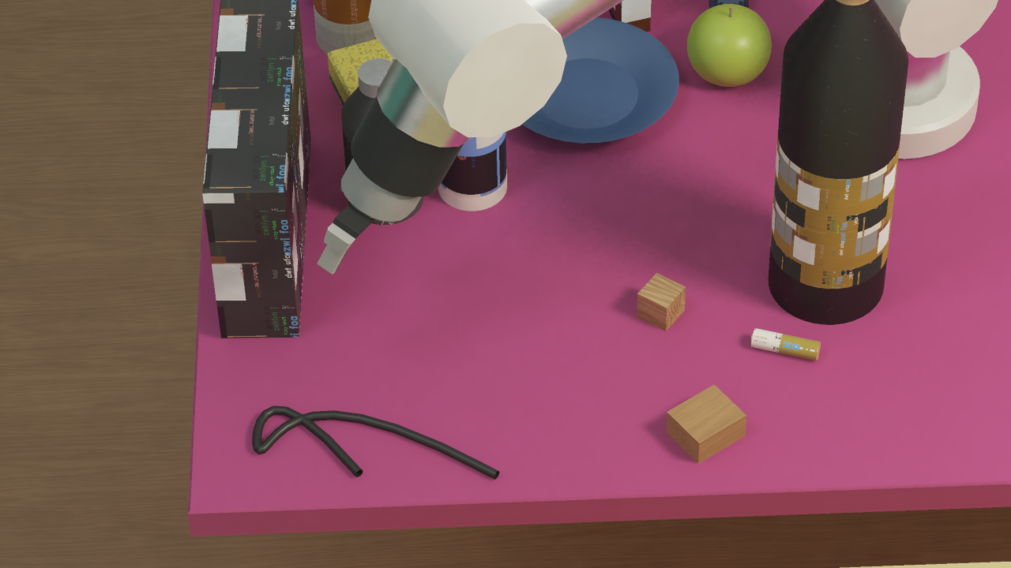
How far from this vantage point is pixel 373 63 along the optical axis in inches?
90.18

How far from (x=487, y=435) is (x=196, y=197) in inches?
57.20

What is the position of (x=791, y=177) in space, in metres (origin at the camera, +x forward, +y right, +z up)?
(2.193, 0.206, 0.077)

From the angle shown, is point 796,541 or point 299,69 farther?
point 796,541

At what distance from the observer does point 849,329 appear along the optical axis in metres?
2.280

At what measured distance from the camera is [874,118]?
213.2 centimetres

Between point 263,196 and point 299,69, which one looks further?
point 299,69

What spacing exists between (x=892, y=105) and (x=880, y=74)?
0.107 ft

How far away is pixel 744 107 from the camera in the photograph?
2.445 m

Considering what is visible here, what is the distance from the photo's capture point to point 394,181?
83.39 inches

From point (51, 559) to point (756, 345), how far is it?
1.214 meters

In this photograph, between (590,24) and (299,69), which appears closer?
(299,69)

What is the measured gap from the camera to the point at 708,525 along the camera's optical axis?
3259mm

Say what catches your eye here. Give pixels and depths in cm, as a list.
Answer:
- battery (785, 344): 225.5 cm
- cube (661, 301): 226.8 cm

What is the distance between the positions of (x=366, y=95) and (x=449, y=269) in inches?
5.91

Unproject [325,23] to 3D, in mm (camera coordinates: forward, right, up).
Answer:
(2471, -146, 212)

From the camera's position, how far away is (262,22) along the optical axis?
90.22 inches

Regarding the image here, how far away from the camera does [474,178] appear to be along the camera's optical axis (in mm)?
2345
